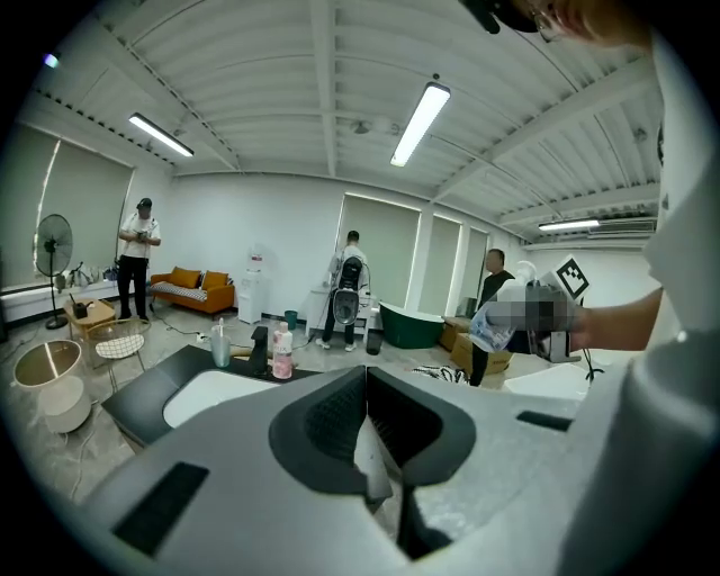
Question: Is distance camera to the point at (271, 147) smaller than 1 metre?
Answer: No

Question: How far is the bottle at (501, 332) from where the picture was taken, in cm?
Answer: Around 20.2 centimetres

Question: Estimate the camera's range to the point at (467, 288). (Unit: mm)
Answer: Around 3433 millimetres

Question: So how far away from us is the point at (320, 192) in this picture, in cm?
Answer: Around 276.9 centimetres

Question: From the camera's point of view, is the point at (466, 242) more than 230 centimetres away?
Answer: Yes

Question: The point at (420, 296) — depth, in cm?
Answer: Around 320.6 centimetres

